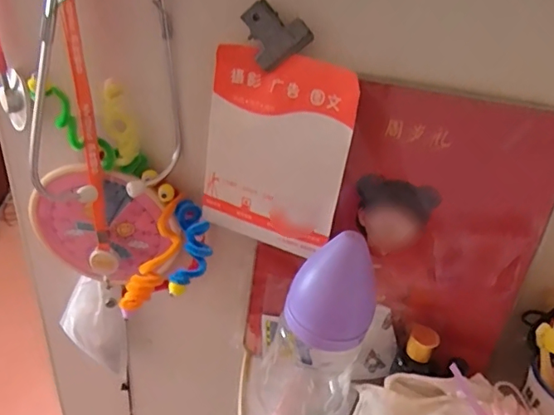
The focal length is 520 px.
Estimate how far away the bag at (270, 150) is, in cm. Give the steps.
Edge pixels: (298, 55), (263, 242)
Real span ≈ 13.5 cm
Apparent span = sqrt((298 - 263)^2 + (242 - 55)^2) = 190 px
Depth = focal length * real span / apparent span = 520 * 13.5 / 190 = 36.9 cm
